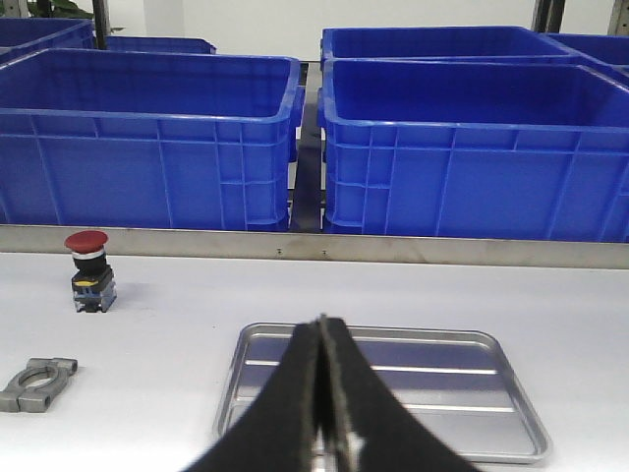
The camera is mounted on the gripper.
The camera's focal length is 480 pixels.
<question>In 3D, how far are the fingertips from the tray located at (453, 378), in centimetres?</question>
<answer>roughly 32.2 cm</answer>
